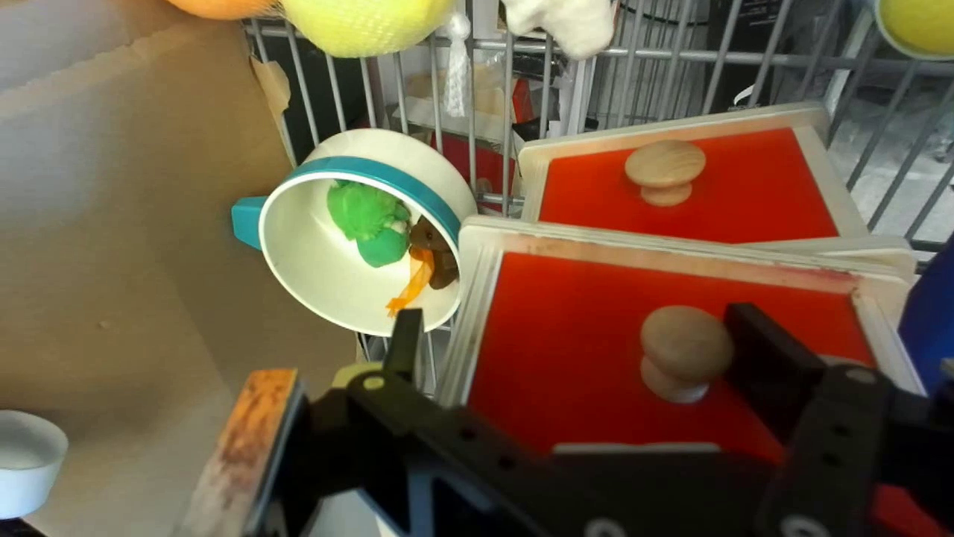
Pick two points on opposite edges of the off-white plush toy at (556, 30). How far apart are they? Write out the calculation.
Real span ≈ 4.7 cm
Edges: (508, 30), (614, 30)
Span in the image = 614 - 508 = 106 px
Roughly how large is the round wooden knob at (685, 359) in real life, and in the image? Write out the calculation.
Real span ≈ 2.7 cm
Edges: (685, 404), (687, 306)
Span in the image = sqrt((687 - 685)^2 + (404 - 306)^2) = 98 px
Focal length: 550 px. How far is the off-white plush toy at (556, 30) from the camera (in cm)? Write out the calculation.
Distance from the camera = focal length * real span / span in the image = 550 * 4.7 / 106 = 24.4 cm
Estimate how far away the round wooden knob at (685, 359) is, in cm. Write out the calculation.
Distance from the camera = focal length * real span / span in the image = 550 * 2.7 / 98 = 15.2 cm
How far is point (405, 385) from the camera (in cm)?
11.4
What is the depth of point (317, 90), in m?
0.325
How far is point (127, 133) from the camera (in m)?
0.268
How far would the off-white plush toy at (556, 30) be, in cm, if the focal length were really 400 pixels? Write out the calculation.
Distance from the camera = focal length * real span / span in the image = 400 * 4.7 / 106 = 17.7 cm
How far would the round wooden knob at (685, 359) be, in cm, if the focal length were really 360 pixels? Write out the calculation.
Distance from the camera = focal length * real span / span in the image = 360 * 2.7 / 98 = 9.9 cm
